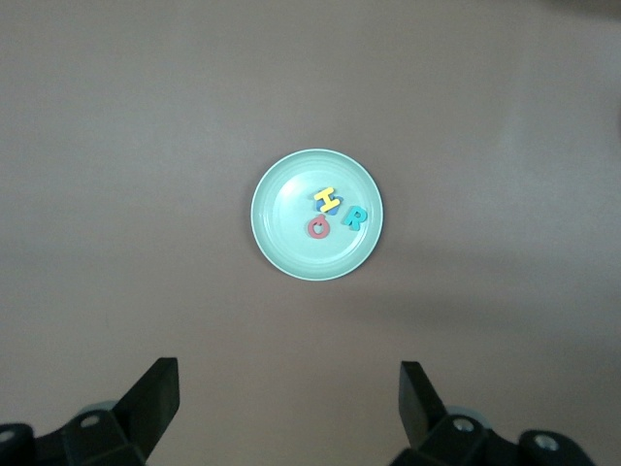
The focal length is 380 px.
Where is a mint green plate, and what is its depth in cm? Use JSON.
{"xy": [283, 209], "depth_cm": 58.9}
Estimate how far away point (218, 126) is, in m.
0.583
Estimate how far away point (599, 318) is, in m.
0.608
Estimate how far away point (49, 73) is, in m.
0.577
